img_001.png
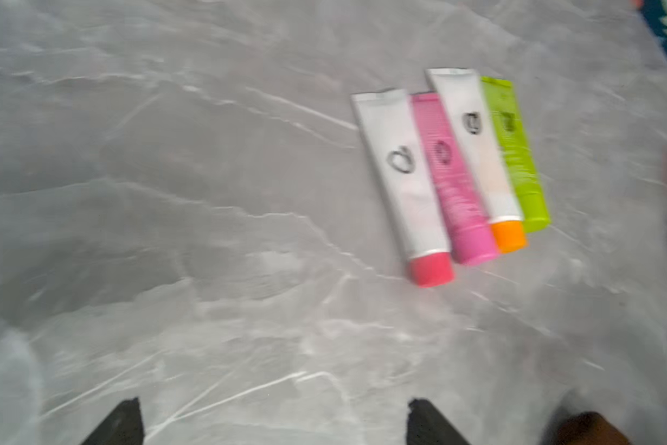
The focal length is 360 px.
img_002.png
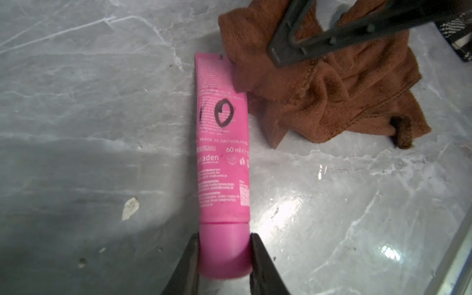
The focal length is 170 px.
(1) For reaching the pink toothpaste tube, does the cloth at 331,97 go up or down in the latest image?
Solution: down
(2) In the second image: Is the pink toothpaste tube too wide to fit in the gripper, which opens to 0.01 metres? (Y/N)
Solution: Y
